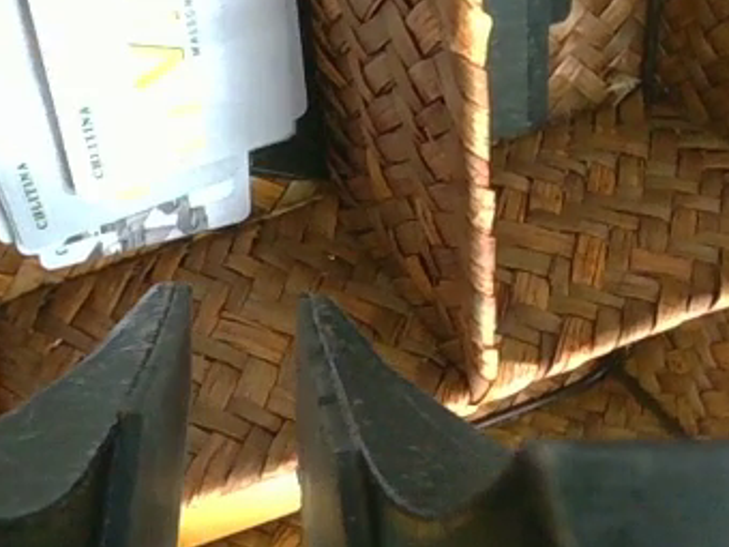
[request] The point at (708, 389) — depth? Reply in plain English.
[reply] In camera coordinates, the point at (708, 389) has a depth of 28.8 cm.
[request] What's the 3D distance the point at (438, 419) to the point at (91, 412)? Reply in plain English.
[reply] Taking depth into account, the point at (438, 419) and the point at (91, 412) are 3.3 cm apart.
[request] Looking at this photo, would you say the point at (404, 346) is nearer to the camera than the point at (438, 419)?
[reply] Nope
[request] Please estimate how far the point at (404, 346) lies from the point at (118, 479). Reply in plain English.
[reply] The 3D distance between the point at (404, 346) and the point at (118, 479) comes to 12.8 cm.
[request] Please tell me the depth of the point at (118, 479) as seen from the camera. Reply in plain English.
[reply] Looking through the camera, the point at (118, 479) is about 7.9 cm away.
